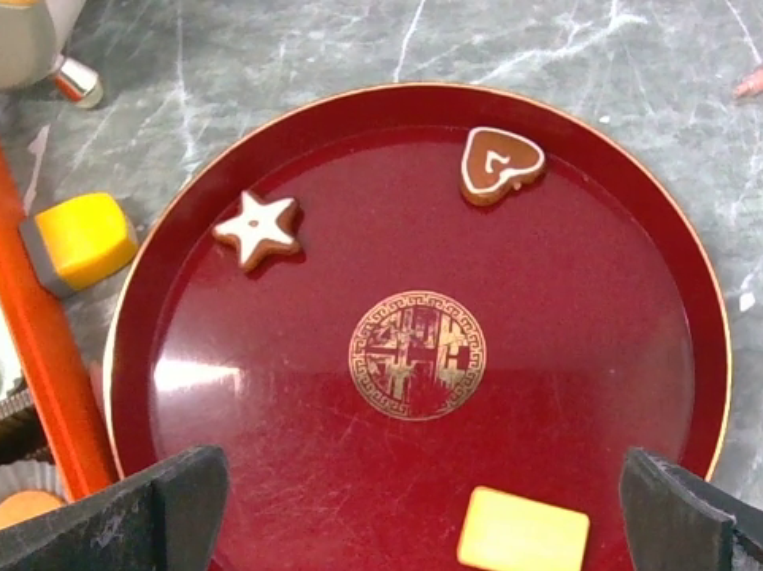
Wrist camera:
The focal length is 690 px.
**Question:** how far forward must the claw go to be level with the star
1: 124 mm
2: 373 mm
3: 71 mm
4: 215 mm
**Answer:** 4: 215 mm

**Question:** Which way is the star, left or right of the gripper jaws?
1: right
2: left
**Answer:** 2: left

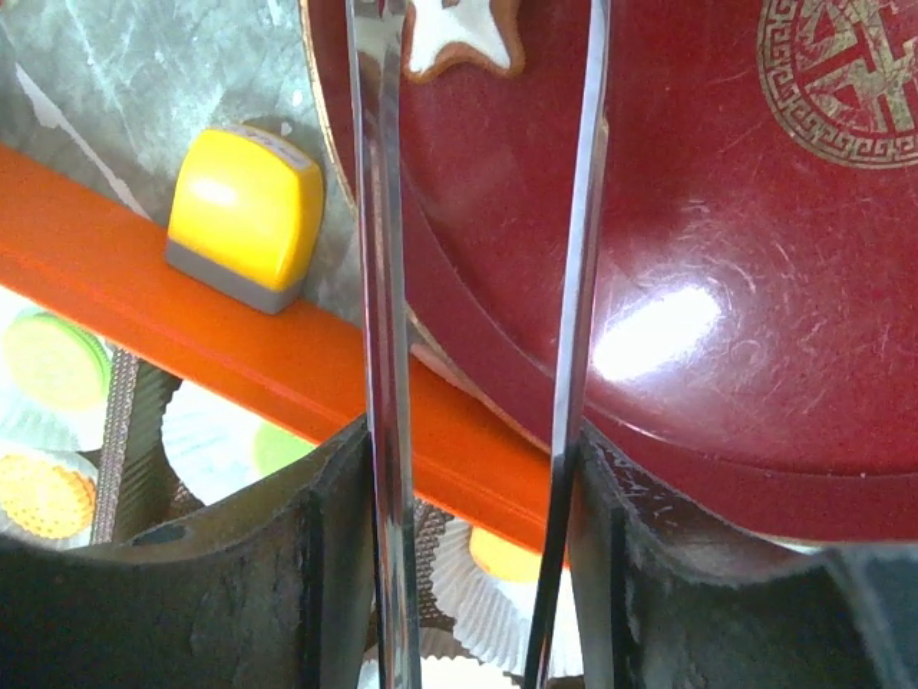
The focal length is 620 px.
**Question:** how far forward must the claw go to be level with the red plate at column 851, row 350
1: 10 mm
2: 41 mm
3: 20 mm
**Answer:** 2: 41 mm

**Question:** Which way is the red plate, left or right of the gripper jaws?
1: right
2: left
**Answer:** 1: right

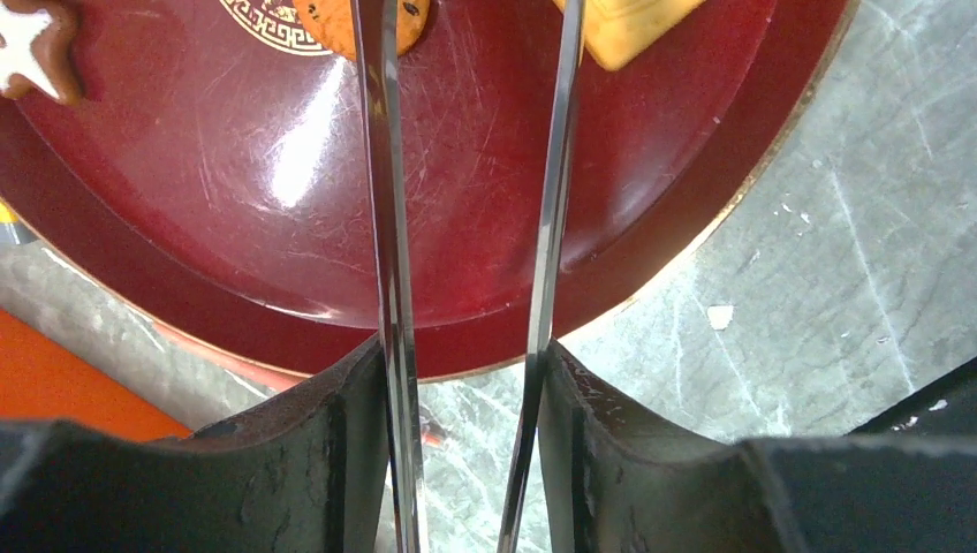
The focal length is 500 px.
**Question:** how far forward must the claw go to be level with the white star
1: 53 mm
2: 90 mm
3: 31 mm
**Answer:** 2: 90 mm

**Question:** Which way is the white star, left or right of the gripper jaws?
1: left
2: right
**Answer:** 1: left

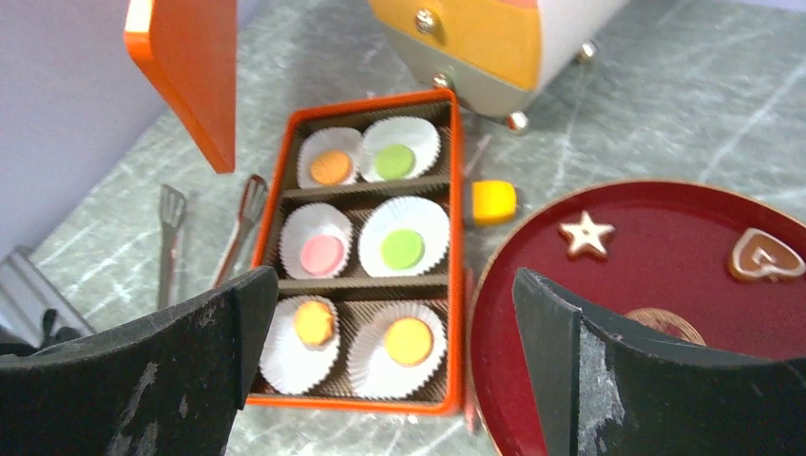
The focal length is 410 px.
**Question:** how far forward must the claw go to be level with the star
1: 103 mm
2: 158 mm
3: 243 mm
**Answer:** 2: 158 mm

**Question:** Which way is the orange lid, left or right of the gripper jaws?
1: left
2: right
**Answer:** 1: left

